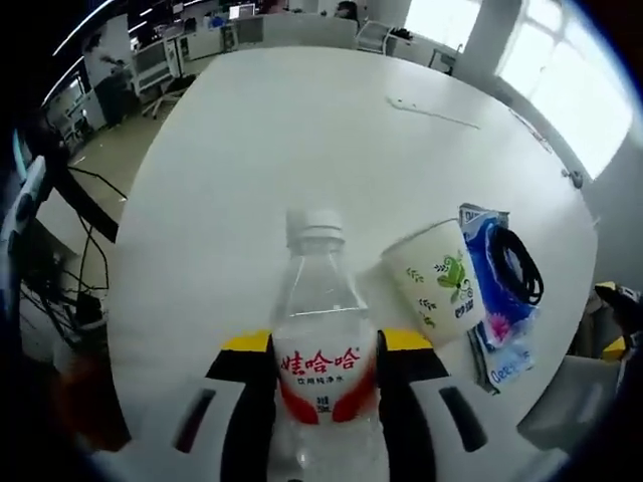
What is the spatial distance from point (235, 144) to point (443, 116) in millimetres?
442

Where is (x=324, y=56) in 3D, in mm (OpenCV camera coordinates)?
(-12, -610, 512)

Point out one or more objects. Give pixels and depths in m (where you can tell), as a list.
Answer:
- blue packet (499, 301): 0.156 m
- coiled black cable (520, 261)

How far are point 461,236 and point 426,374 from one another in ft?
0.365

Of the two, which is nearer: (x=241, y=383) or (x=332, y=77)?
(x=241, y=383)

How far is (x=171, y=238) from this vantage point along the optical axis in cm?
17.1

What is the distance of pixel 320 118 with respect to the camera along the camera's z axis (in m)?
0.287

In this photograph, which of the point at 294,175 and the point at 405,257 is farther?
the point at 294,175

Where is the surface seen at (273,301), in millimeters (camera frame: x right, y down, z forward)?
(-43, 49, 160)

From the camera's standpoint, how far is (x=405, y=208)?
0.221 m

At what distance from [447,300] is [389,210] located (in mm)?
120

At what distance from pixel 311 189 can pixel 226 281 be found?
12.4cm

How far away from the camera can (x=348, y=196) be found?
0.218 m

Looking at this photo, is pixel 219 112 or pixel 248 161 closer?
pixel 248 161

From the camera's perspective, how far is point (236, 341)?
0.090 m

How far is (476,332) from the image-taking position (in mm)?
150

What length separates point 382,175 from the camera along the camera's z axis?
0.241 metres

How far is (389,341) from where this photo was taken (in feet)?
0.288
